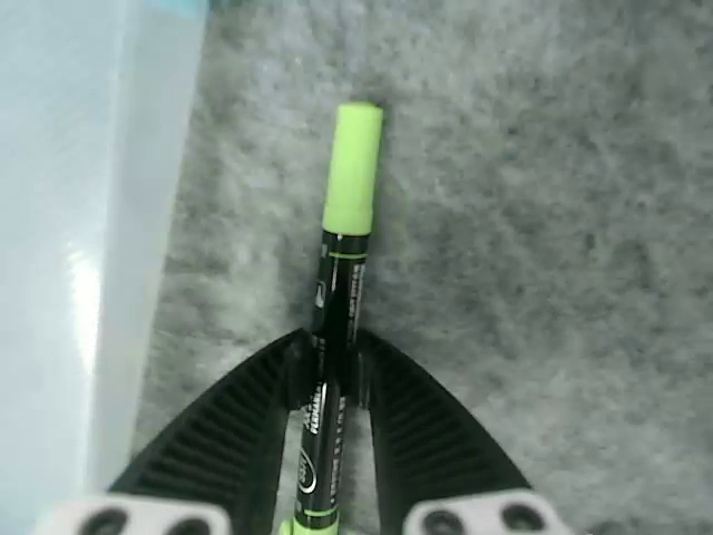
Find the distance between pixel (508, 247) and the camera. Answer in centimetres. 11.5 centimetres
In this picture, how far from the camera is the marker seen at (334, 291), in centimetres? 11.5 centimetres
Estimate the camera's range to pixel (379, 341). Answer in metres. 0.117 metres
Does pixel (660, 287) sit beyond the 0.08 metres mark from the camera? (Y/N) Y
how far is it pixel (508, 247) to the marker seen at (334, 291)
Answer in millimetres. 41 millimetres
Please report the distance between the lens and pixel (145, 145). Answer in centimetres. 11.1 centimetres
